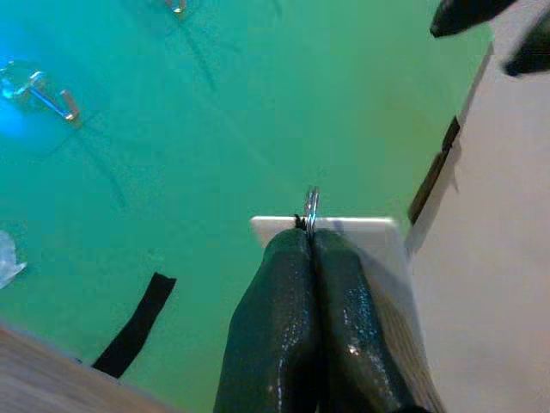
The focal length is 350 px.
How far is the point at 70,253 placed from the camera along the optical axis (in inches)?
7.58

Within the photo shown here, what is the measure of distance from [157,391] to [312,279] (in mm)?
198

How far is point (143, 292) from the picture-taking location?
21.4cm

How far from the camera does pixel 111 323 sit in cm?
20.4

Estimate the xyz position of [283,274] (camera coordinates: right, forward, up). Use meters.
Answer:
(0.001, 0.069, -0.014)

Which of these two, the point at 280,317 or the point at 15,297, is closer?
the point at 280,317

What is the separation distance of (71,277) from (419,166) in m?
0.342

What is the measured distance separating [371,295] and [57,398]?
0.685ft

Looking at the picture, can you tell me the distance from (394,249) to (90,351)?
18.3 centimetres

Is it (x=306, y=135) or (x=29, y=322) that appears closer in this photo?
(x=29, y=322)

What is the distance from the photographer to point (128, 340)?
209 millimetres

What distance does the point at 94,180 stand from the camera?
0.199 m

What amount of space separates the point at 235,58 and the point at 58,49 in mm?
111

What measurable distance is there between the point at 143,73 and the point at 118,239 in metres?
0.103

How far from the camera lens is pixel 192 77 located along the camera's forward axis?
234mm

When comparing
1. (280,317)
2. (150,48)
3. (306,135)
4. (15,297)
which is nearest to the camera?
(280,317)

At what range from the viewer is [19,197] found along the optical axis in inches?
7.09

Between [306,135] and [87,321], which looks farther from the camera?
[306,135]

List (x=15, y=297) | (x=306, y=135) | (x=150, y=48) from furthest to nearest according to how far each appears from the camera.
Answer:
(x=306, y=135)
(x=150, y=48)
(x=15, y=297)

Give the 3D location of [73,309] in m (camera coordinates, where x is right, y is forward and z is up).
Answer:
(-0.113, 0.194, -0.058)

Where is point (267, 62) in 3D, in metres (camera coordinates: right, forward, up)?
(-0.007, 0.268, 0.110)

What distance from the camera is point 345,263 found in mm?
72

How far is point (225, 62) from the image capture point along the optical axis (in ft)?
0.812
